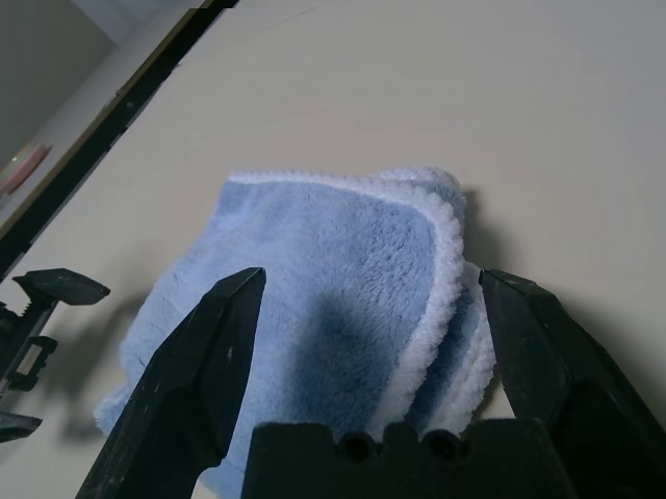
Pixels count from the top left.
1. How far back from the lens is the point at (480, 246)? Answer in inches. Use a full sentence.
The point at (480, 246) appears at a camera distance of 6.6 in.
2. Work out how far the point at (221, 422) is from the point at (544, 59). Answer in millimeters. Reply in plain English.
Straight-line distance, the point at (221, 422) to the point at (544, 59): 229 mm.
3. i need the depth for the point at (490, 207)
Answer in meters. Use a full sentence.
In this image, the depth of the point at (490, 207) is roughly 0.177 m.
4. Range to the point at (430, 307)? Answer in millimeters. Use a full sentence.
The depth of the point at (430, 307) is 130 mm.
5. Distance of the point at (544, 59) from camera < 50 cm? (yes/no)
yes
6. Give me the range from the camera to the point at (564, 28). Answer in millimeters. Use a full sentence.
From the viewpoint of this photo, the point at (564, 28) is 217 mm away.
